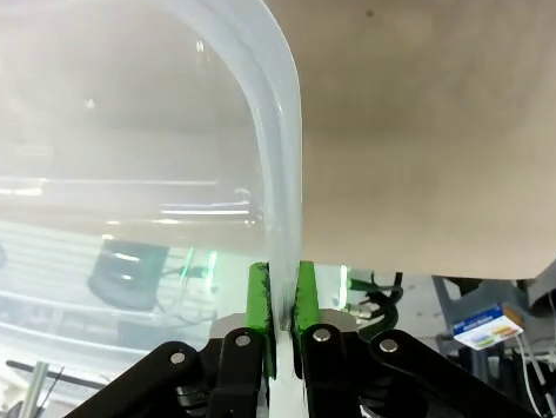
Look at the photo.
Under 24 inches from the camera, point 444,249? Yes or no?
yes
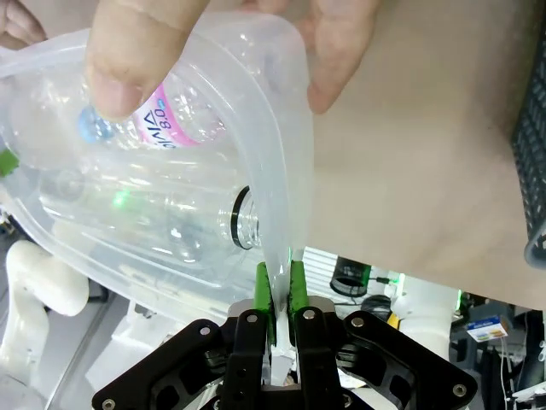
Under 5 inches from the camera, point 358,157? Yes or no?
no
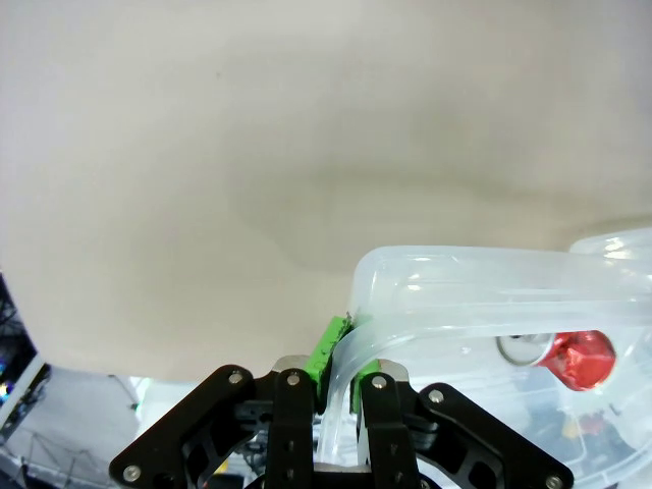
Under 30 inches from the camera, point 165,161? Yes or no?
yes
